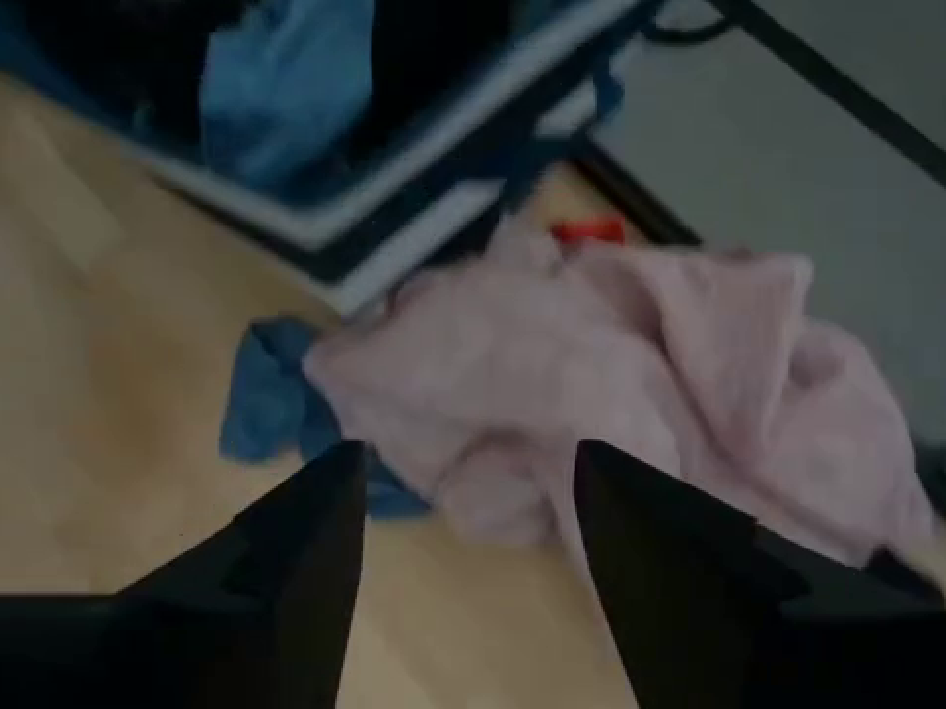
Is it the soft grey-blue garment at (x=288, y=71) or the blue garment at (x=278, y=414) that is farther from the gripper's fingertips?
A. the soft grey-blue garment B. the blue garment
B. the blue garment
Look at the pink garment at (x=542, y=347). Is the soft grey-blue garment at (x=288, y=71) farther from the camera than that, or closer?
A. farther B. closer
B. closer
Ignoring left and right, is the soft grey-blue garment at (x=288, y=71) up or down from the pink garment at (x=542, y=347) in the picture?
A. up B. down
A. up
With the pink garment at (x=542, y=347) as the goal, is the required motion of the blue garment at (x=278, y=414) to the left or to the right in the image?
A. right B. left
A. right
